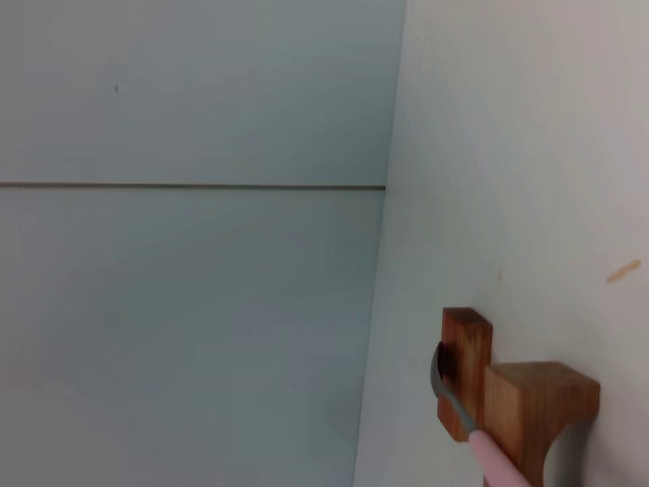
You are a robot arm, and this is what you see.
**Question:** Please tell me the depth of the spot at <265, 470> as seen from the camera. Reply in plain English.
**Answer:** It's roughly 23.5 inches from the lens.

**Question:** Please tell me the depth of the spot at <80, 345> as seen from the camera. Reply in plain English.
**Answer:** 20.7 inches, roughly.

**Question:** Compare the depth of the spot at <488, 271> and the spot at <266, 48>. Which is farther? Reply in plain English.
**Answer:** The spot at <266, 48> is further away.

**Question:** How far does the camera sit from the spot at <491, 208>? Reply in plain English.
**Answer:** That's 12.3 inches.

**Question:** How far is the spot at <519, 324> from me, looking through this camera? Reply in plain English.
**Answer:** Close to 10.9 inches.

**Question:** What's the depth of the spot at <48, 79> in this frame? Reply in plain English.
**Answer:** Approximately 17.3 inches.

